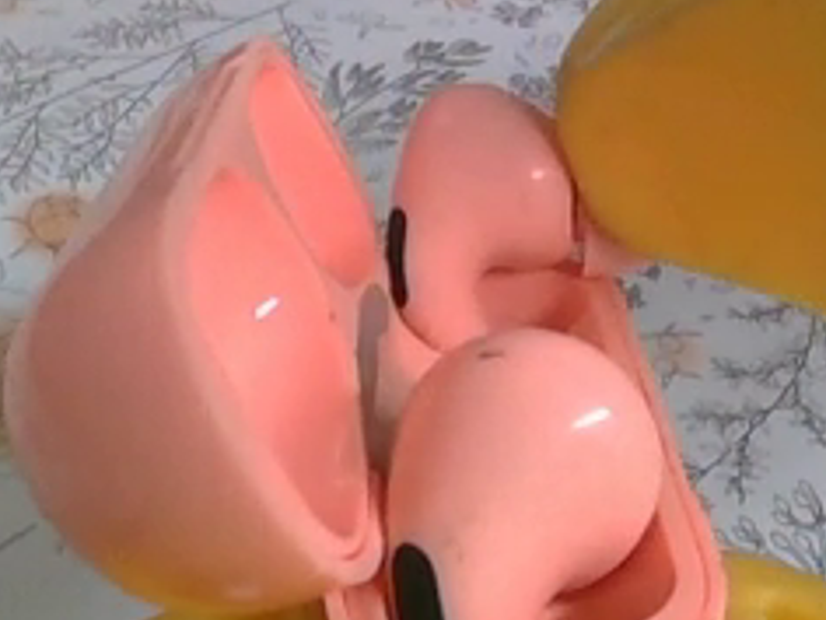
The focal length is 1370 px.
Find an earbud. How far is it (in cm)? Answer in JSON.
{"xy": [530, 457], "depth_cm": 7.0}
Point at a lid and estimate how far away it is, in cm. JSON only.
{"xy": [187, 352], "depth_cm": 5.9}
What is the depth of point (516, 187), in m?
0.11
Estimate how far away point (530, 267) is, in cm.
10.8
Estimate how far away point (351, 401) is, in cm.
8.0
